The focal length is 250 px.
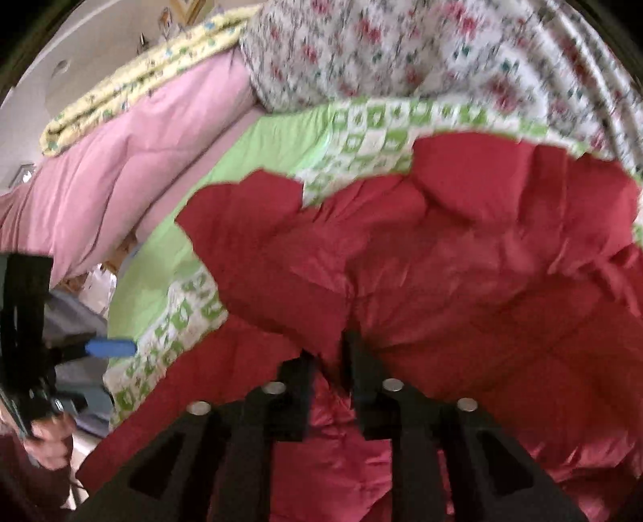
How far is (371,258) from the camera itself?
198mm

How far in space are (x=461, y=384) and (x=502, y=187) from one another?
16.9 cm

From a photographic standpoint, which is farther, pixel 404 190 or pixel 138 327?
pixel 138 327

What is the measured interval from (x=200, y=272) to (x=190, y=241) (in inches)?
3.08

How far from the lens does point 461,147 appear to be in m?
0.20

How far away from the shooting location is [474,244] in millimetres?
177

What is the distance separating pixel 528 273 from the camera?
14.4 cm

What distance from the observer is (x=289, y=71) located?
0.39 meters

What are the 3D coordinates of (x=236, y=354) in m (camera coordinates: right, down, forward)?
(-0.076, 0.069, 0.195)

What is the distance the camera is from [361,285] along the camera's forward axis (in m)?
0.19

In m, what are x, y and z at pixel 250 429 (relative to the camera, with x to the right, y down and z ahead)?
(-0.020, 0.042, 0.056)

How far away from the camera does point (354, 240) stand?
0.21 m

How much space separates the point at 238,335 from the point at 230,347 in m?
0.01

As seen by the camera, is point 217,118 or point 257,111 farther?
point 257,111

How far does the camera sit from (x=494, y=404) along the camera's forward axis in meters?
0.11

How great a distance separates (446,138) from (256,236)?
0.747ft

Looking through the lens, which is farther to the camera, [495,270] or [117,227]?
[117,227]

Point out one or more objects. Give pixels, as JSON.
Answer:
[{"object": "yellow patterned quilt", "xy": [131, 79]}, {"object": "pink comforter", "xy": [99, 193]}]
